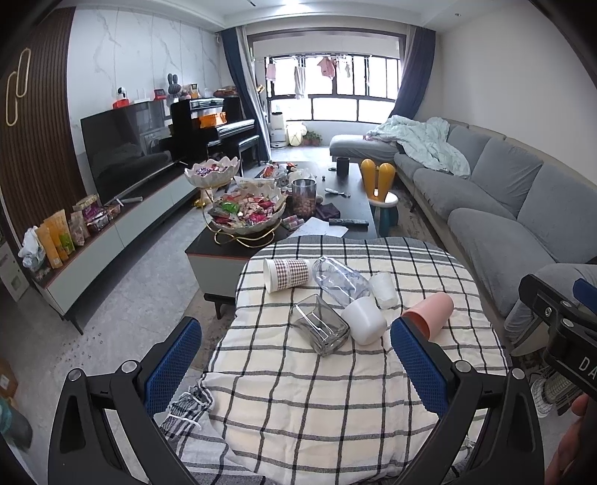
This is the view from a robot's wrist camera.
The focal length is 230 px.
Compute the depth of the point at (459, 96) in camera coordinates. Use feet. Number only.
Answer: 5.8
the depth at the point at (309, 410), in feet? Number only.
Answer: 0.9
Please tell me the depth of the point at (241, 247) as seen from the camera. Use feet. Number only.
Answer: 2.5
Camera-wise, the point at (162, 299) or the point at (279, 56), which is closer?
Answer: point at (162, 299)
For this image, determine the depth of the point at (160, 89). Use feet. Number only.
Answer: 4.9
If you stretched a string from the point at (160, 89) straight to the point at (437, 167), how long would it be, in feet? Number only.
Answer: 8.7
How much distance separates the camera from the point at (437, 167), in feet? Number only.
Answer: 5.1
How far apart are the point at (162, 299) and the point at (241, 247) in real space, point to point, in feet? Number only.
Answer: 2.4
